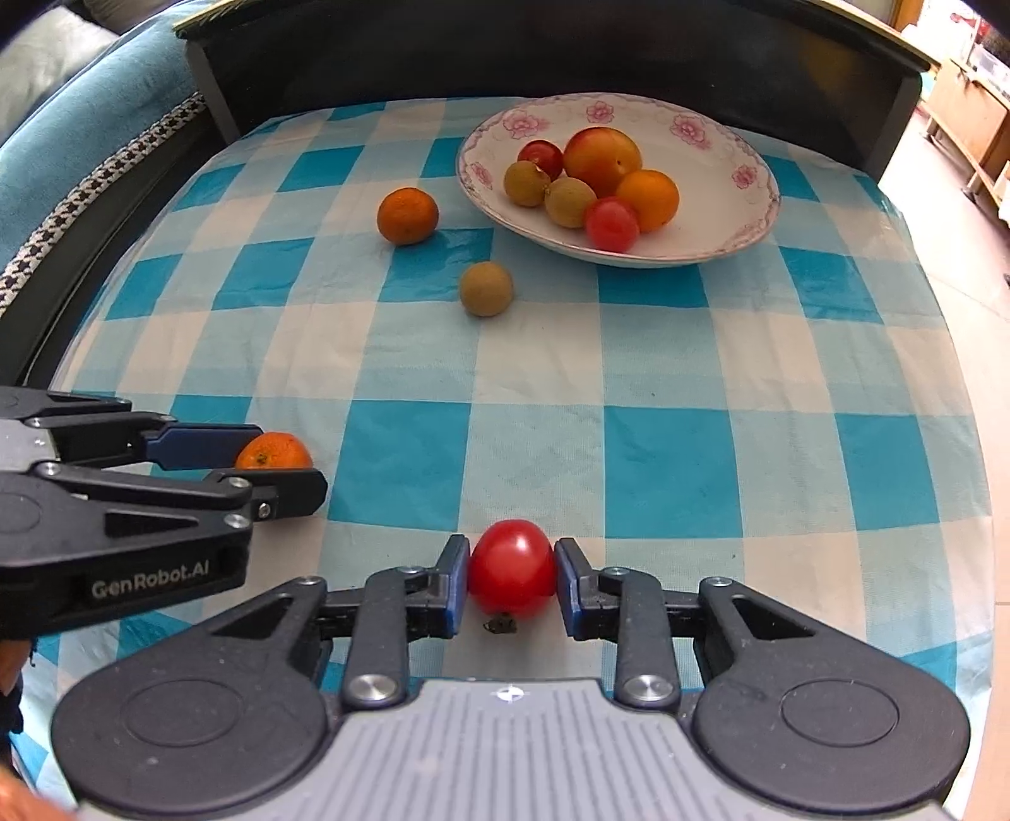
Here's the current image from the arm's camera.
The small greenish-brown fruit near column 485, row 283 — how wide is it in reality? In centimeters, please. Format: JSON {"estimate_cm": 2.4}
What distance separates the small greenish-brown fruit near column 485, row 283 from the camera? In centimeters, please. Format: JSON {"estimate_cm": 20.3}
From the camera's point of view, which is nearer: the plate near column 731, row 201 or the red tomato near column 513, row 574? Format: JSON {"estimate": "red tomato"}
